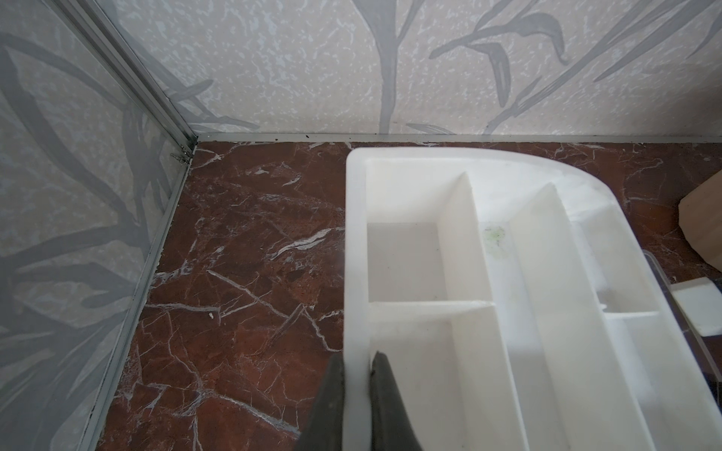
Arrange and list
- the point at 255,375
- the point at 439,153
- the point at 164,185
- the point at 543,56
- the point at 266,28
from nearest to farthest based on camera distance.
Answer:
the point at 439,153
the point at 255,375
the point at 266,28
the point at 543,56
the point at 164,185

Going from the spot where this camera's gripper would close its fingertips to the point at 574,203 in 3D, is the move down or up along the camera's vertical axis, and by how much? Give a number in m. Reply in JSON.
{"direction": "up", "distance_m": 0.063}

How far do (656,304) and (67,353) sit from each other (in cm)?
57.2

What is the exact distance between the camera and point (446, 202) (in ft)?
0.511

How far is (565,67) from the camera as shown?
1.296 ft

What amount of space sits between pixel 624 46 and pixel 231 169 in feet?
2.088

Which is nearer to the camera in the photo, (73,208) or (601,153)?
(73,208)

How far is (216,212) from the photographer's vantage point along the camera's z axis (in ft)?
1.356

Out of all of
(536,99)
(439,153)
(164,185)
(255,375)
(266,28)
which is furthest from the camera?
(164,185)

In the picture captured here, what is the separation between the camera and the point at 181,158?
498mm

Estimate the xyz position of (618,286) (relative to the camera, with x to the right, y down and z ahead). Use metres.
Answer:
(0.158, 0.036, 0.154)

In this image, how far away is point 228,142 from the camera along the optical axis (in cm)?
47.4

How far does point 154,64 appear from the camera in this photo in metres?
0.386

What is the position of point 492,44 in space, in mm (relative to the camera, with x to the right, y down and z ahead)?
(192, -244, 367)

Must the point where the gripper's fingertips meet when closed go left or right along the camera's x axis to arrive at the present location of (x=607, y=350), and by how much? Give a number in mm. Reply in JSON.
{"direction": "right", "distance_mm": 115}

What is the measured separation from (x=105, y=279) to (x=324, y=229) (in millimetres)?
320

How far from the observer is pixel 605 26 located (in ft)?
1.139

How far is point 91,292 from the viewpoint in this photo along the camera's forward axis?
0.346 meters

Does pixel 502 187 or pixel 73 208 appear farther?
pixel 73 208

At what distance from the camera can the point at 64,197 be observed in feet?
1.033

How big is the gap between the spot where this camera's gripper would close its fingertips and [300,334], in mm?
270

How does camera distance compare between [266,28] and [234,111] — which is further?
[234,111]

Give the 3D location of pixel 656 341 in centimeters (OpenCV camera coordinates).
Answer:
(16.3, 6.1, 13.9)

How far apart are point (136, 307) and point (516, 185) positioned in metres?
0.526

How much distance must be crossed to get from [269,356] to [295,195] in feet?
0.750

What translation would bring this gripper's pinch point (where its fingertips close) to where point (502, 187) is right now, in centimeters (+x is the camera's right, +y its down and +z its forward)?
(8.4, -7.0, 5.3)

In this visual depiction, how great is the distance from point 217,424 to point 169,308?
0.515 feet
